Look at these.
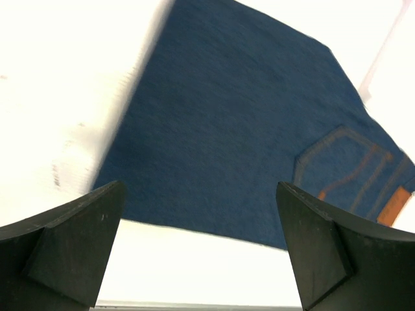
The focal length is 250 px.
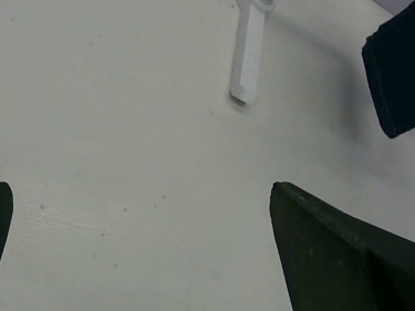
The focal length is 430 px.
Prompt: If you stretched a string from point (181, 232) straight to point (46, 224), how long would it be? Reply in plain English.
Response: The distance is about 14.8 cm.

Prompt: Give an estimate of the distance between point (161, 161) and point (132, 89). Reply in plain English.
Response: Somewhere around 8.6 cm.

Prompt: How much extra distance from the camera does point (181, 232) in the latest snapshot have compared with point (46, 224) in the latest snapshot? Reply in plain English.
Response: Around 8.8 cm deeper.

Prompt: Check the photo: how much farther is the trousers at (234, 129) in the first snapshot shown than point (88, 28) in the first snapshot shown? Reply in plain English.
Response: The gap is 7.3 cm.

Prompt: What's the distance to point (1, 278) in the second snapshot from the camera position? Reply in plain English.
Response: Somewhere near 34.3 cm.

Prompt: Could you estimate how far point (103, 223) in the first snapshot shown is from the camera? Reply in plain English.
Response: 12.2 cm or so.

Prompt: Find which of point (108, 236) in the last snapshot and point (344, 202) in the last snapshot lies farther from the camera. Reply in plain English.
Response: Point (344, 202) in the last snapshot, it's more distant.

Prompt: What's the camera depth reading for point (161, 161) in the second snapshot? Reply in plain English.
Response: 46.9 cm.

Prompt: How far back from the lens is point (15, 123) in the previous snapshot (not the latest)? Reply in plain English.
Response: It's about 19.6 cm away.

